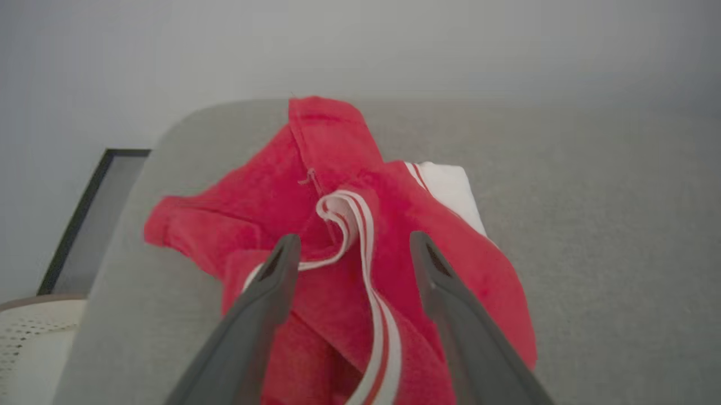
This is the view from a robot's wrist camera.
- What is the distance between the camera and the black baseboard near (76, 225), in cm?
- around 67.2 centimeters
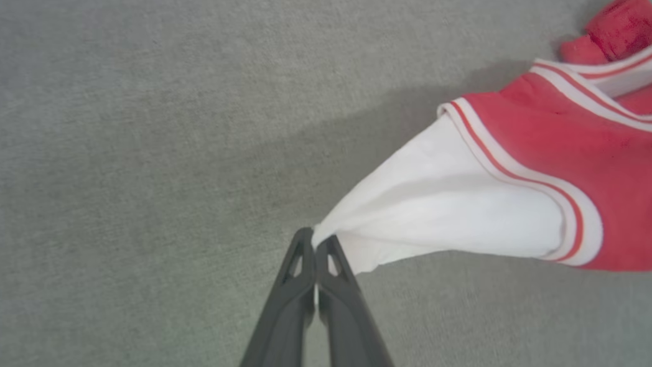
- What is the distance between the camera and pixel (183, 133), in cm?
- around 17.1 centimeters
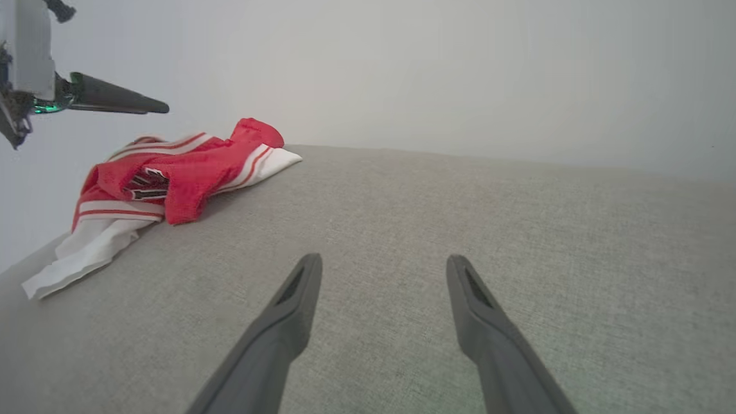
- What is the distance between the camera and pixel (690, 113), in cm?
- around 37.4 centimeters
